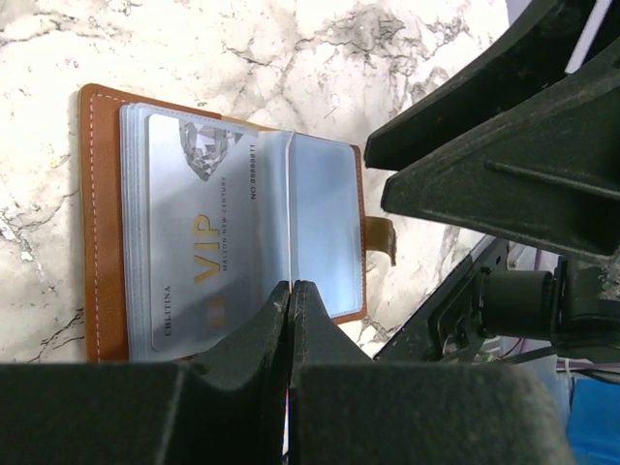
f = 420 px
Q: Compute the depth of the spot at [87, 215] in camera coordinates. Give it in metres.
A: 0.141 metres
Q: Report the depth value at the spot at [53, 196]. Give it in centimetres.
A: 13.8 centimetres
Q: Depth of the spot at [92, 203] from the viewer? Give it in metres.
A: 0.142 metres
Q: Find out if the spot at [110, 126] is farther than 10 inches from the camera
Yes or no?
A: no
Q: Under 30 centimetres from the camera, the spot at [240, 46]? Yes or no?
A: yes
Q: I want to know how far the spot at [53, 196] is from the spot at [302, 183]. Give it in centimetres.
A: 10.7 centimetres
